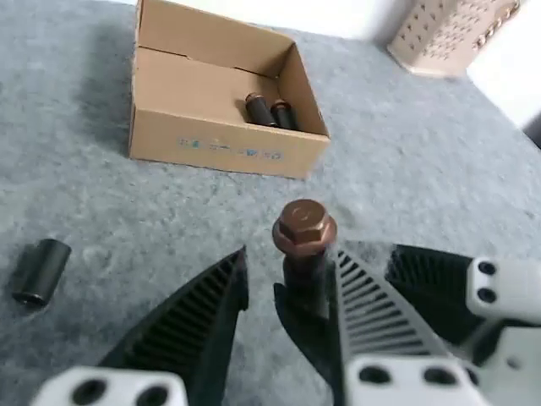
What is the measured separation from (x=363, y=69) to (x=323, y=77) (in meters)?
0.083

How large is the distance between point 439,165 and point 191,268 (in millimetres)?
321

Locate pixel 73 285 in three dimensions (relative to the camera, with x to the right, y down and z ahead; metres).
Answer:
(-0.110, 0.047, 0.215)

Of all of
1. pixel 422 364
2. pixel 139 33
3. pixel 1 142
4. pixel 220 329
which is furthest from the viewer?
pixel 139 33

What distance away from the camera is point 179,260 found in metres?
0.248

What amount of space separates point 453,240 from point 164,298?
272 millimetres

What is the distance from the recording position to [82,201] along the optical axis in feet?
0.816

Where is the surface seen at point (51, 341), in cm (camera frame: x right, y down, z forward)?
(-11.1, 7.1, 19.5)

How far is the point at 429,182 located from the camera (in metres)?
0.409

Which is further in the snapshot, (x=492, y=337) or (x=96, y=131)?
(x=96, y=131)

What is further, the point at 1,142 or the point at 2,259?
the point at 1,142

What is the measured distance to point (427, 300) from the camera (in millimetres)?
129

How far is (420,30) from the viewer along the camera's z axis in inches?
21.22

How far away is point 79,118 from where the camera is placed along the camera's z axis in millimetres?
291

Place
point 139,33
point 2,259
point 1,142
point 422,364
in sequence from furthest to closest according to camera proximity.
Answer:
point 139,33
point 1,142
point 2,259
point 422,364

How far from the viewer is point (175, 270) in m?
0.243

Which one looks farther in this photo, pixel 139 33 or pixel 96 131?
pixel 139 33

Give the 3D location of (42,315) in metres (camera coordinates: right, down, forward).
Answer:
(-0.119, 0.059, 0.200)

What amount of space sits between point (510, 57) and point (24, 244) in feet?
2.679

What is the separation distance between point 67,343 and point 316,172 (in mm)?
237

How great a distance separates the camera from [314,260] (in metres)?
0.115

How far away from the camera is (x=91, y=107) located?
302 mm
